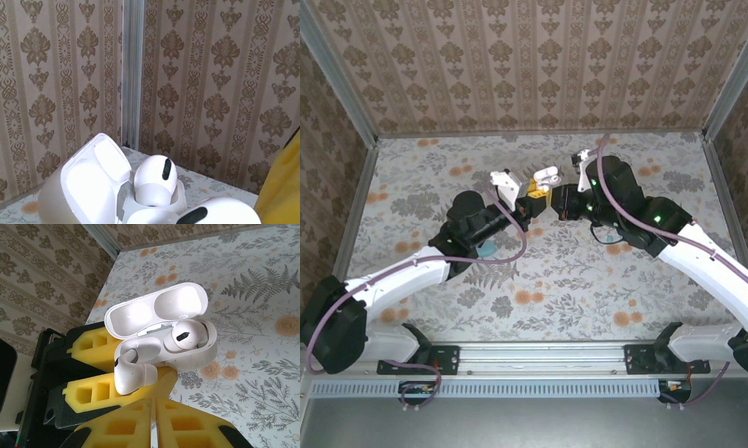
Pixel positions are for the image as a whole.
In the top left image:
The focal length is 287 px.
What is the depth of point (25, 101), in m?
0.586
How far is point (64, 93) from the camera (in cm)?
66.3
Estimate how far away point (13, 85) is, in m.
0.554
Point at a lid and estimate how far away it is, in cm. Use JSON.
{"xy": [87, 200], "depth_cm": 7.4}
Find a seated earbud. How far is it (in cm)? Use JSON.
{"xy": [153, 179], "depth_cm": 9.5}
